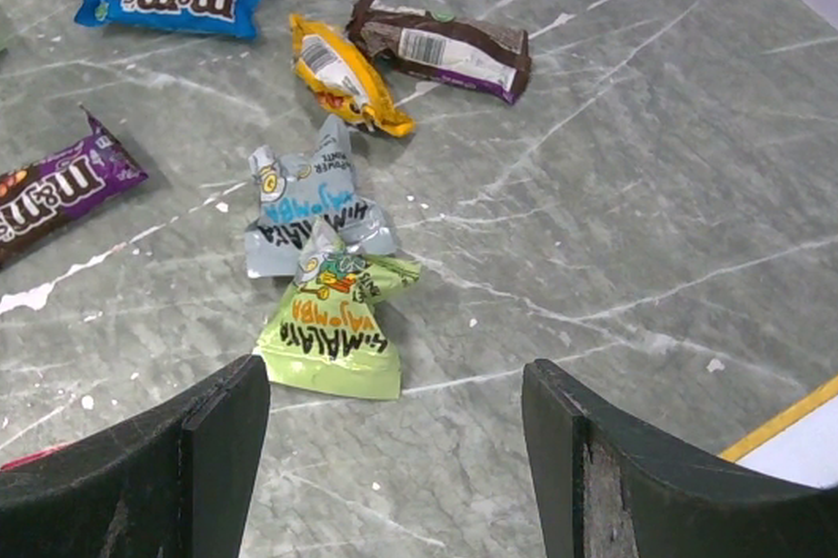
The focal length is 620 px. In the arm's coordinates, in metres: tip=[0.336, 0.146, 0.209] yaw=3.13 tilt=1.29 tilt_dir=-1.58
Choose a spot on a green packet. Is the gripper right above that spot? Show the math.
Green packet: pixel (323, 345)
Going straight down, the gripper lands at: (418, 474)
Gap right in the picture ~ -0.053 m
Gap up in the picture ~ 0.068 m
Picture right, in the arm's axes = (cos(yaw), sin(yaw)) = (cos(3.13), sin(3.13)) = (-1.000, 0.012)
Picture up, in the arm's axes = (-sin(yaw), cos(yaw)) = (-0.012, -1.000)
Move = gap right * picture right + gap up * picture up = -0.053 * (-1.000, 0.012) + 0.068 * (-0.012, -1.000) = (0.052, -0.069) m
New position = tip + move = (0.336, 0.146) + (0.052, -0.069) = (0.388, 0.077) m
Length of the move = sqrt(0.052**2 + (-0.069)**2) = 0.086 m
Lined up (within 0.02 m)? 0.086 >= 0.02, so no
